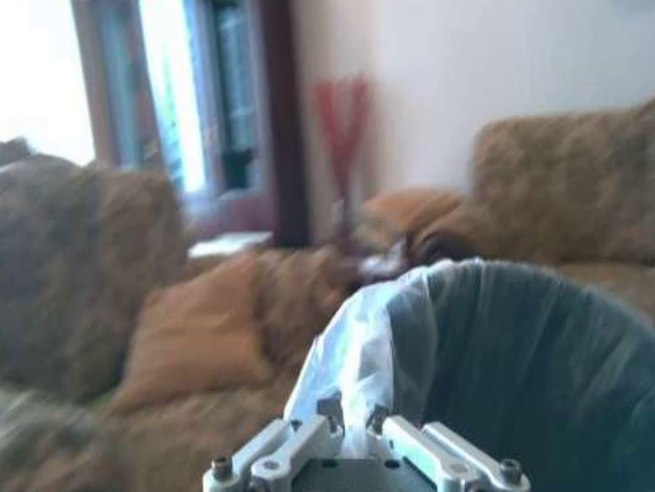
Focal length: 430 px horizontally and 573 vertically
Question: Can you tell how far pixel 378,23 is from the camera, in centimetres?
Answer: That's 266.1 centimetres.

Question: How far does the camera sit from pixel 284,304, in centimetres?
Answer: It's 140.6 centimetres away.

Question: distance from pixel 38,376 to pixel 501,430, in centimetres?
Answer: I get 130.1 centimetres.

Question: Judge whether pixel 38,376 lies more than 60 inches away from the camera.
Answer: no

